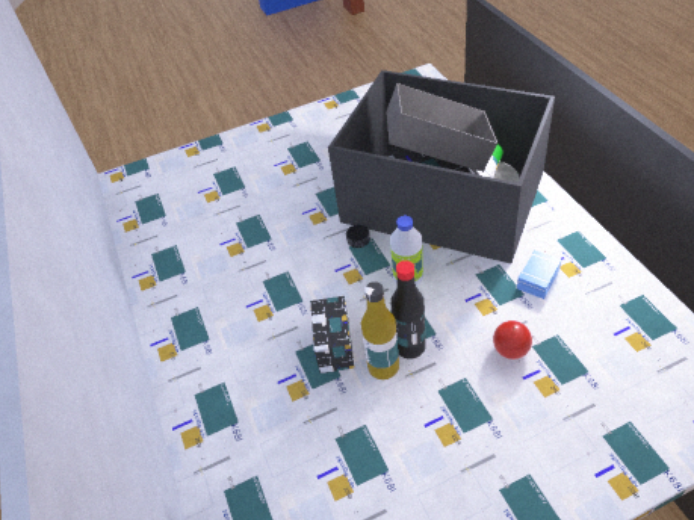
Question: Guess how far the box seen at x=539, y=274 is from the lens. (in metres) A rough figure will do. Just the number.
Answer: 1.3

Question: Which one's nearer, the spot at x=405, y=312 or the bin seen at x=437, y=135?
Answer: spot at x=405, y=312

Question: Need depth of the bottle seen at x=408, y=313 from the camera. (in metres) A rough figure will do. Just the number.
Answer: 1.1

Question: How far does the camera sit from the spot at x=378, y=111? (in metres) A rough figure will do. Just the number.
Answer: 1.5

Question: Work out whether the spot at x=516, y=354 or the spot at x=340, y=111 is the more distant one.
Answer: spot at x=340, y=111

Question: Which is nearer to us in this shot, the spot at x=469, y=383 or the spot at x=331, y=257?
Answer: spot at x=469, y=383

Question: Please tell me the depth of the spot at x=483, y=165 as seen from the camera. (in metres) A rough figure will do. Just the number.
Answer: 1.3

